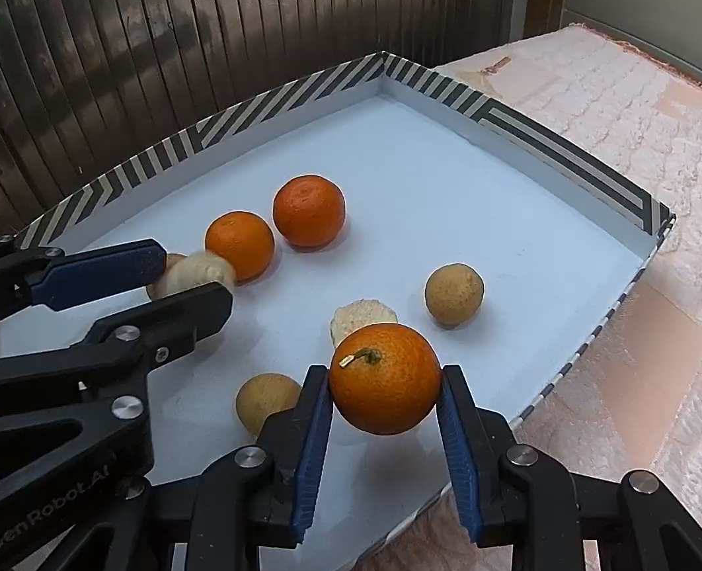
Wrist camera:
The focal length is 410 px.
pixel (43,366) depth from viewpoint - 71 mm
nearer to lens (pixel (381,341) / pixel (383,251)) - pixel (381,341)
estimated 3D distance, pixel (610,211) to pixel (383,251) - 124 mm
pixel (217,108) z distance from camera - 366 mm
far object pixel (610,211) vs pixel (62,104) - pixel (62,104)
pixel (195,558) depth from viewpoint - 50 mm
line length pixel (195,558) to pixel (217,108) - 399 mm
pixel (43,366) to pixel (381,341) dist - 86 mm
